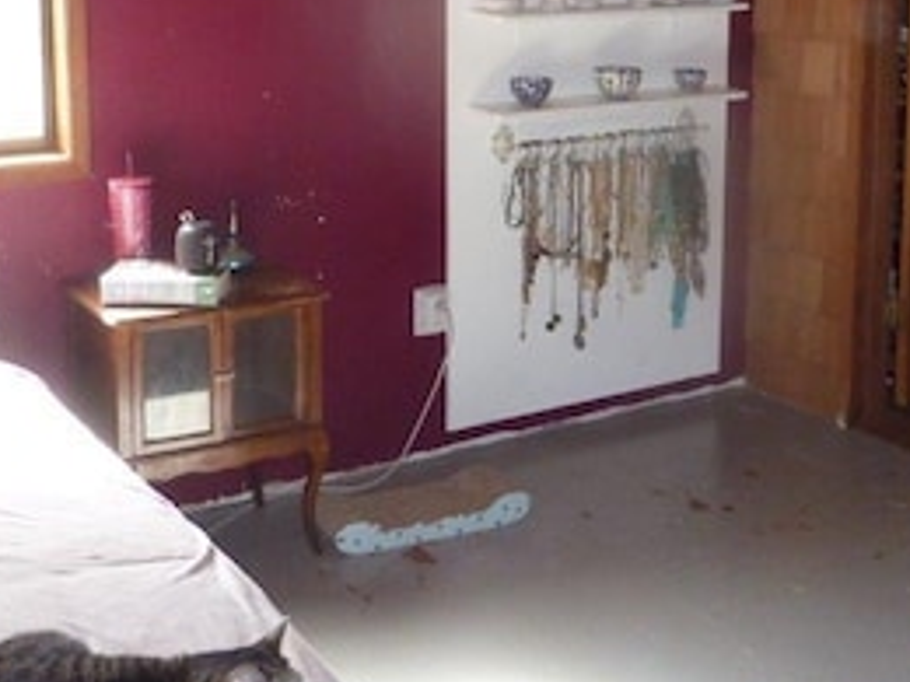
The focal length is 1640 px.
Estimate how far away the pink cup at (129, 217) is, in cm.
344.5
